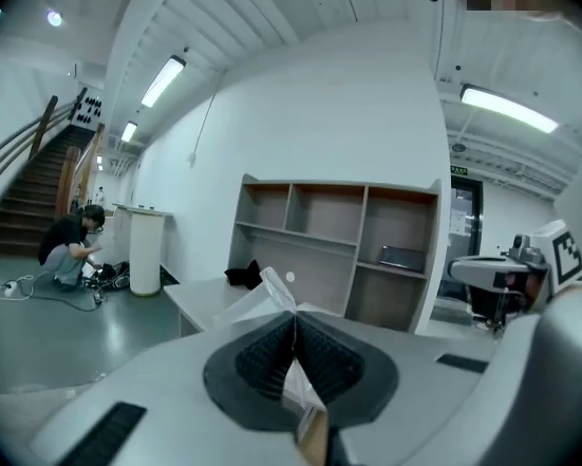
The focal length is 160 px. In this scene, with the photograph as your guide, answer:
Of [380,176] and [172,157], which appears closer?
[380,176]

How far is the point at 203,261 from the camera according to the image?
3.981 ft

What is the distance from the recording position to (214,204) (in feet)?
3.831

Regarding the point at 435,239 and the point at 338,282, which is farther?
the point at 338,282

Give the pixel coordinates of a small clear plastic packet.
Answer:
(274, 290)

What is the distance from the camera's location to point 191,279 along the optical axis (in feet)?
4.276

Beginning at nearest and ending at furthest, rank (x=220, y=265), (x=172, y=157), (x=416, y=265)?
(x=416, y=265), (x=220, y=265), (x=172, y=157)

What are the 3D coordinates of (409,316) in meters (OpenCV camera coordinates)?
(0.479, 0.342, 0.516)

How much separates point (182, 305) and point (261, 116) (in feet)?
4.086

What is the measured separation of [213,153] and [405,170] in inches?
55.97

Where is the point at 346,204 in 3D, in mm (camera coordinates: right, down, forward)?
(251, -128, 683)

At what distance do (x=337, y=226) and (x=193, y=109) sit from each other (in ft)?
8.065

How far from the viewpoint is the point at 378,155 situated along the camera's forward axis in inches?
24.58

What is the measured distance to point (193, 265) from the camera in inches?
50.60

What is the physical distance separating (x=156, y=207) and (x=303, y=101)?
7.630 feet

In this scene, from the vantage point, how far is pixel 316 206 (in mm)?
754

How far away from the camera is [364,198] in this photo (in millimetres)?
524

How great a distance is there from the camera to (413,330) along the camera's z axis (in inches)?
16.85
